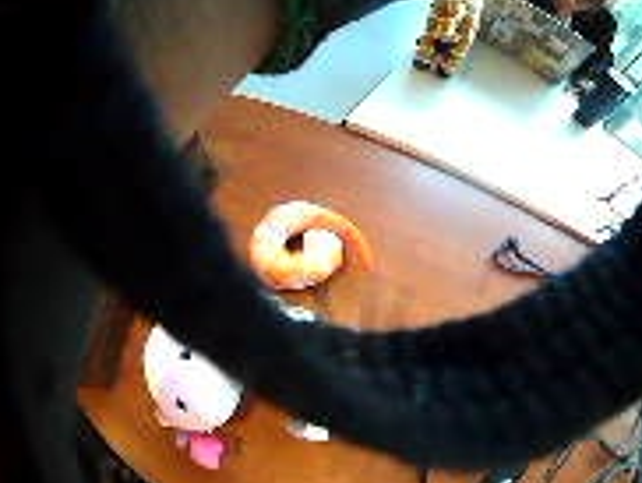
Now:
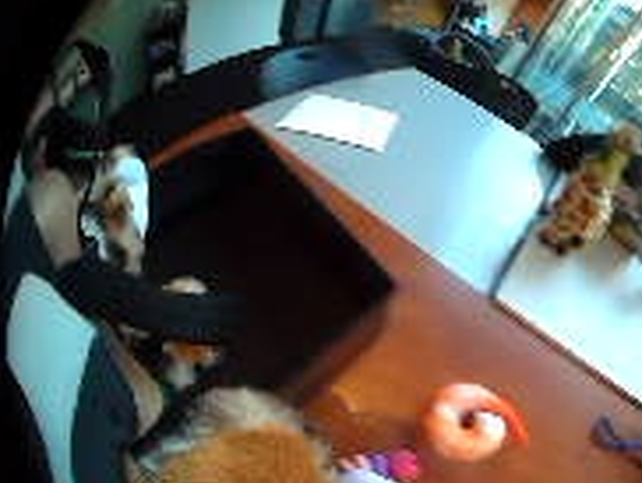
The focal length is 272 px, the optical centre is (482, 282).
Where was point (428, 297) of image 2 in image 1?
[271, 140]
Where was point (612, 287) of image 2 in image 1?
[521, 115]
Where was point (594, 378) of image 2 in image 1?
[493, 199]
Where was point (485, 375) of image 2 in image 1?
[328, 195]
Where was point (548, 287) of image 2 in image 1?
[421, 106]
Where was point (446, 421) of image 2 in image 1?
[269, 247]
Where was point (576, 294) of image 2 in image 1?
[463, 112]
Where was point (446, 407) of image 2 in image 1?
[272, 233]
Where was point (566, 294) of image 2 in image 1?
[447, 112]
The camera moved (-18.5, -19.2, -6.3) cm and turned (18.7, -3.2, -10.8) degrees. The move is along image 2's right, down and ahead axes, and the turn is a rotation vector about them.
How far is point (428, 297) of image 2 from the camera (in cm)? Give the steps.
Match in image 1: (271, 140)
Lens distortion: too large to triangulate
Depth by eye ≈ 47.9 cm
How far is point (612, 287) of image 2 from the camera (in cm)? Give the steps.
Match in image 1: (521, 115)
Lens distortion: too large to triangulate
Depth by eye ≈ 70.5 cm
